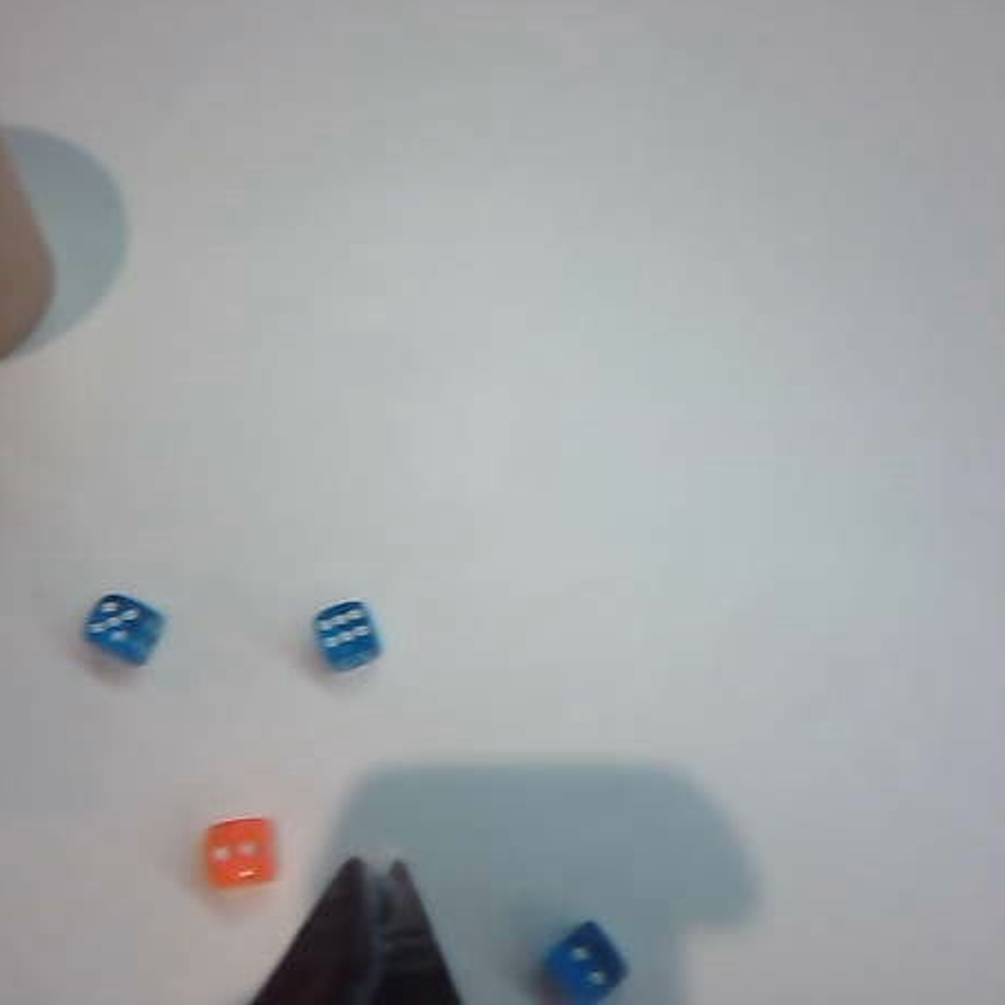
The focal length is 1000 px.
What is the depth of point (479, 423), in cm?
25.0
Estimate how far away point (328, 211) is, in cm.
27.8
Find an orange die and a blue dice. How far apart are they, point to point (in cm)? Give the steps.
Orange die: pixel (237, 851), depth ≈ 19.6 cm
Blue dice: pixel (125, 627), depth ≈ 21.5 cm
Difference in the image plane ≈ 4.9 cm
Depth difference = 21.5 − 19.6 = 1.9 cm
Distance = √(difference in the image plane² + depth difference²) = √(4.9² + 1.9²) = 5.3 cm
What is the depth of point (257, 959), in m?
0.198
